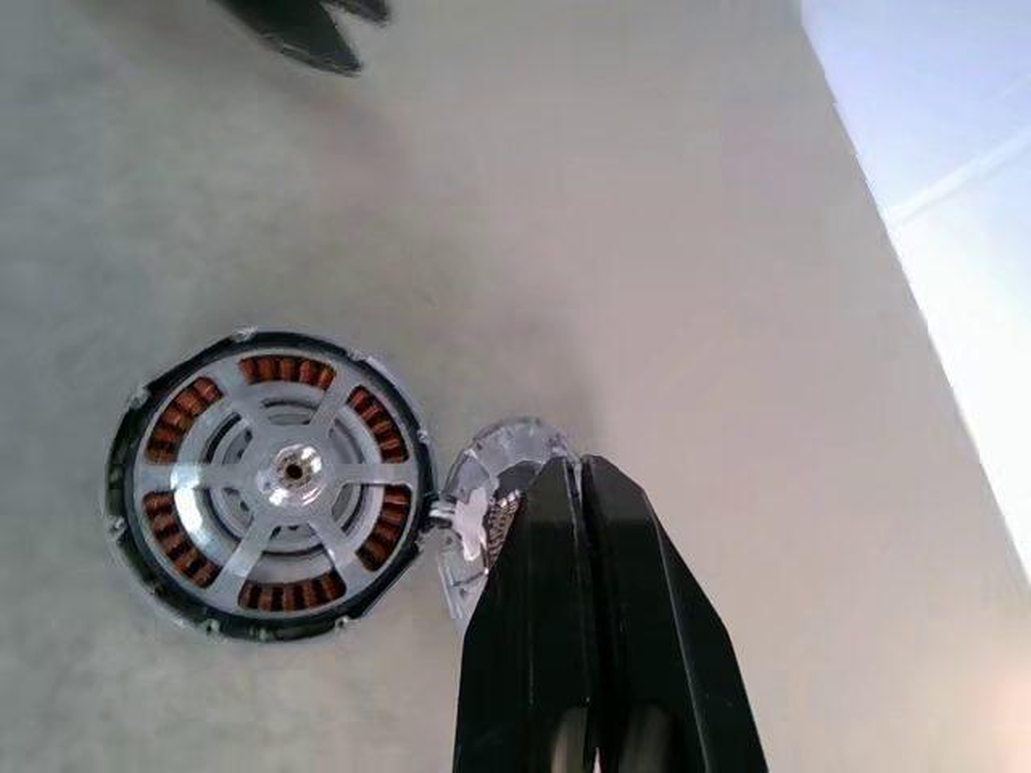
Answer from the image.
camera to the shiny spoked rotor distance pls -> about 16.7 cm
width of the shiny spoked rotor? -> about 8.1 cm
